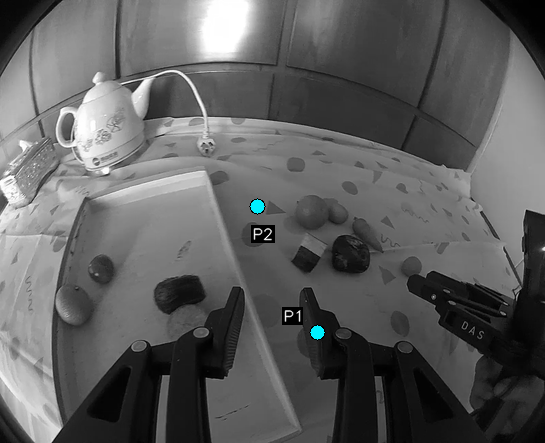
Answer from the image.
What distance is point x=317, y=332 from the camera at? Roughly 7.8 centimeters.
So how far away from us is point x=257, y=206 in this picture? Roughly 26.4 centimeters.
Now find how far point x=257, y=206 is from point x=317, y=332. Roughly 20.6 centimeters.
